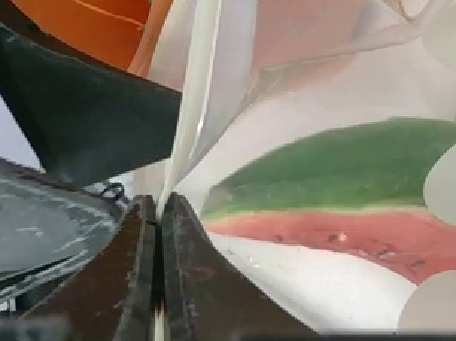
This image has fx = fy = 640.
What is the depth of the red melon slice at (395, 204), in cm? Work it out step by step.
Real span: about 4.6 cm
Edges: (380, 264), (417, 120)
Span in the image = sqrt((417 - 380)^2 + (264 - 120)^2) = 149 px
Depth = focal length * real span / span in the image = 640 * 4.6 / 149 = 19.8 cm
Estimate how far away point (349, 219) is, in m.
0.19
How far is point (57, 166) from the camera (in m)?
0.26
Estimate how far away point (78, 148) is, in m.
0.25
